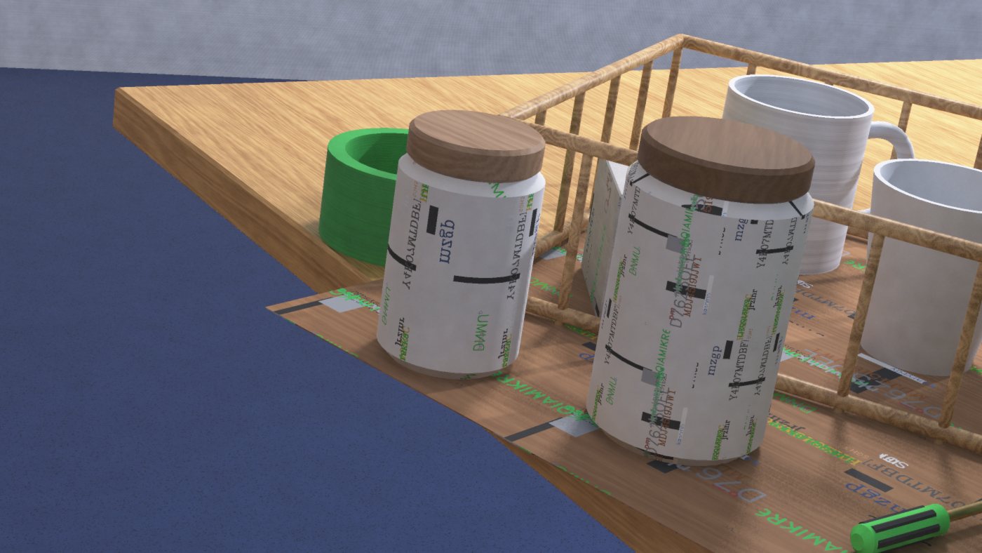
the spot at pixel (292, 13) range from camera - 438.2 cm
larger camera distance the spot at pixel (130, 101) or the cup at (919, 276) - the spot at pixel (130, 101)
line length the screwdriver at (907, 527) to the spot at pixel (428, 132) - 26.3 cm
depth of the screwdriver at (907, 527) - 71.7 cm
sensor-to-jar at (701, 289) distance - 73.1 cm
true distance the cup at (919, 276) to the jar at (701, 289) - 19.2 cm
